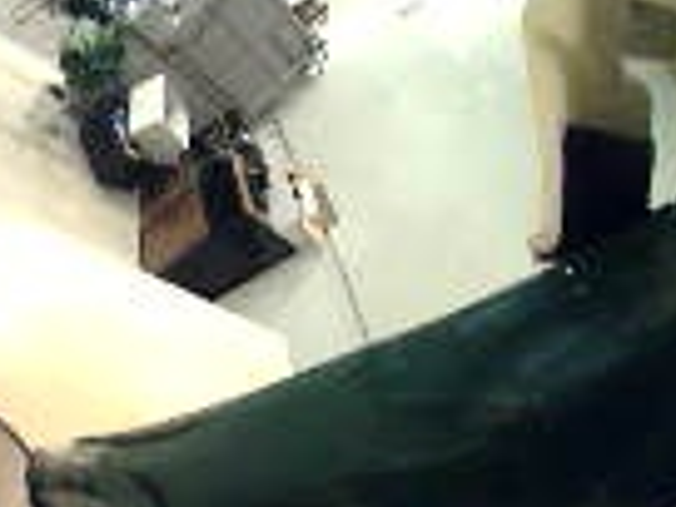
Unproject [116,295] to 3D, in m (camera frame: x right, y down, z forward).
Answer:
(-0.401, 0.074, 0.599)

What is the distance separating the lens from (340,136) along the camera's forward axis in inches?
84.28

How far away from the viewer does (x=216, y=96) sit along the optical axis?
222.4cm

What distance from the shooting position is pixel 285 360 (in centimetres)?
113.5

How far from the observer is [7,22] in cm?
168.4

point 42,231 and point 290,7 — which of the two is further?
point 290,7

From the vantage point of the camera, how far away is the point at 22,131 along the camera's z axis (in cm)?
141.9

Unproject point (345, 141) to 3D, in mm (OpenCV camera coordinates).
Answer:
(62, -613, 2112)

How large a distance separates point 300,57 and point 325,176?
2.808ft

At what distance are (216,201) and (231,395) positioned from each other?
4.039 ft

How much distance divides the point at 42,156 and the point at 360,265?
1689 millimetres

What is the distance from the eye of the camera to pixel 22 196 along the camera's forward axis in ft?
4.09

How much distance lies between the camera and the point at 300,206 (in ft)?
5.71

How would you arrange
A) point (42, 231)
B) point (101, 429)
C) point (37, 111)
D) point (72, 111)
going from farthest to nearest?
point (72, 111) → point (37, 111) → point (42, 231) → point (101, 429)

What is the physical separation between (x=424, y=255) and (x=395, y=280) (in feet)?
0.53

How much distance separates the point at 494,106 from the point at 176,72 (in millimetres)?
1718

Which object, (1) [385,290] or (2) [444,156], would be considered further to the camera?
(2) [444,156]

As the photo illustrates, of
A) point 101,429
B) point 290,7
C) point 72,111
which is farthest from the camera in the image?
point 290,7

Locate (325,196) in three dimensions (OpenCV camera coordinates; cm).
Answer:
(-5.6, -29.4, 197.6)

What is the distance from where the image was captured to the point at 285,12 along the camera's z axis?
6.665 ft

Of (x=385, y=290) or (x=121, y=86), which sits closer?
(x=385, y=290)

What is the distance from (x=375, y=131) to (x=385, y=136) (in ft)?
0.25

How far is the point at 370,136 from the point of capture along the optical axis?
2.05m
